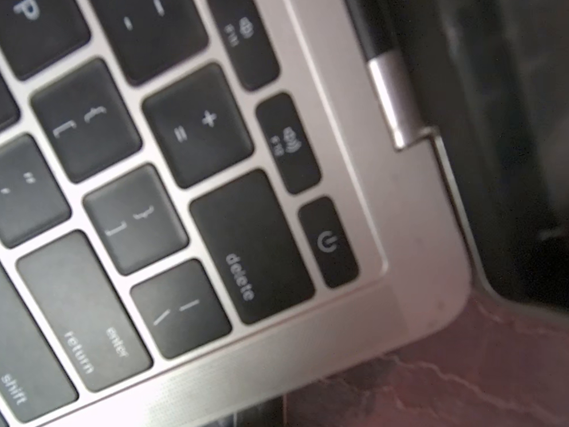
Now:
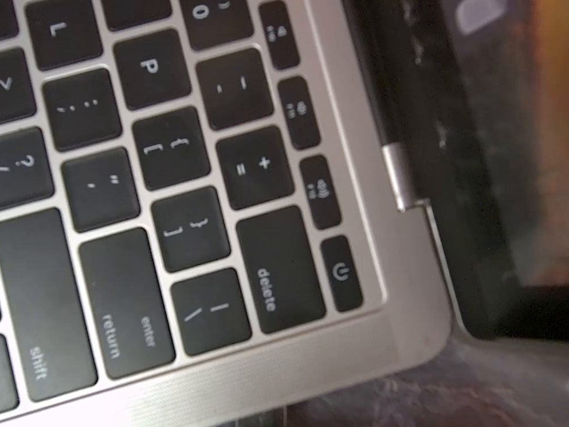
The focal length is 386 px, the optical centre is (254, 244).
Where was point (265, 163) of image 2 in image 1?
moved
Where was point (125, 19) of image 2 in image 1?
moved
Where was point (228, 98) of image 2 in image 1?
moved
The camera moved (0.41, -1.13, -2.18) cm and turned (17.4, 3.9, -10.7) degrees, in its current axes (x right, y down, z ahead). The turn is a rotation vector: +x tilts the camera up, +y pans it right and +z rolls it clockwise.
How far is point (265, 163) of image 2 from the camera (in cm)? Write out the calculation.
In image 1: it moved, so can't triangulate
Depth by eye: about 8.9 cm
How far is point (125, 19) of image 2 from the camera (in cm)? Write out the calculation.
In image 1: it moved, so can't triangulate
Depth by eye: about 8.9 cm
